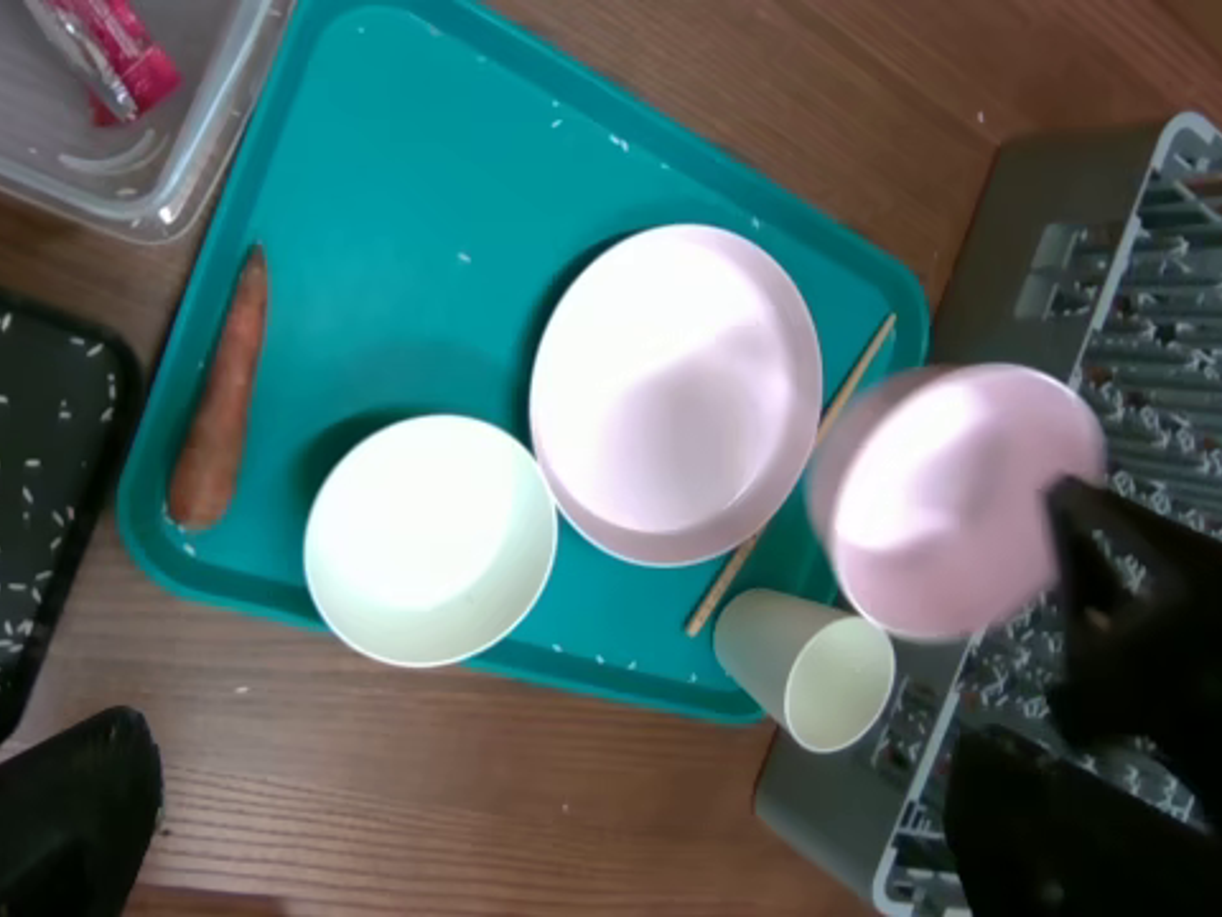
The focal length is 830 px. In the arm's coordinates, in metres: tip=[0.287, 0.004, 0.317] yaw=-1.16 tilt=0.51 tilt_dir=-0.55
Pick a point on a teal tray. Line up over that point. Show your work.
Teal tray: at (454, 164)
Spot straight below the gripper: (266, 424)
Offset right in the image ≈ 0.092 m
Offset up in the image ≈ 0.124 m
Image right, in the arm's axes = (cos(yaw), sin(yaw)) = (cos(-1.16), sin(-1.16)) = (0.399, -0.917)
Image up, in the arm's axes = (-sin(yaw), cos(yaw)) = (0.917, 0.399)
Move = offset right × image right + offset up × image up = 0.092 × (0.399, -0.917) + 0.124 × (0.917, 0.399) = (0.150, -0.035) m
New position = tip + move = (0.287, 0.004) + (0.150, -0.035) = (0.437, -0.031) m
Length of the move = √(0.150² + (-0.035)²) = 0.154 m
Lined up before moving (within 0.02 m)? 0.154 ≥ 0.02, so no
